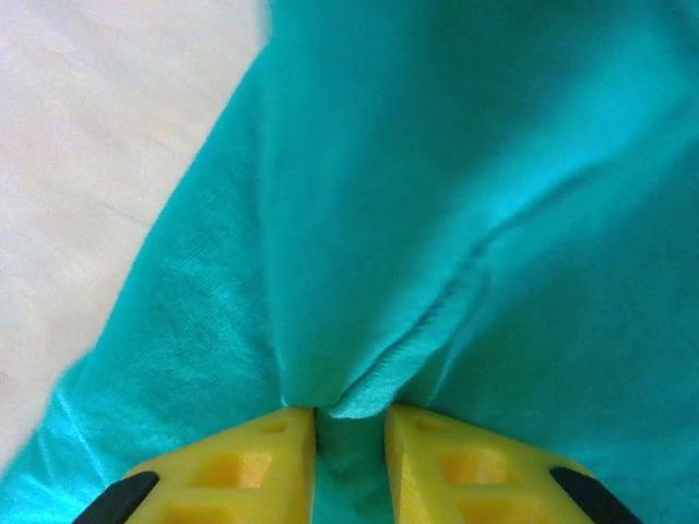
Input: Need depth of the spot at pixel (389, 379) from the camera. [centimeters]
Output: The spot at pixel (389, 379) has a depth from the camera of 8.6 cm.
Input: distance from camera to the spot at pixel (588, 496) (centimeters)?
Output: The z-distance from the camera to the spot at pixel (588, 496) is 5.6 cm.
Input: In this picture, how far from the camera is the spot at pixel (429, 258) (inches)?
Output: From the lens, the spot at pixel (429, 258) is about 3.1 in away.
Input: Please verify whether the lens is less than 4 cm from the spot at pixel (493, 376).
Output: No.
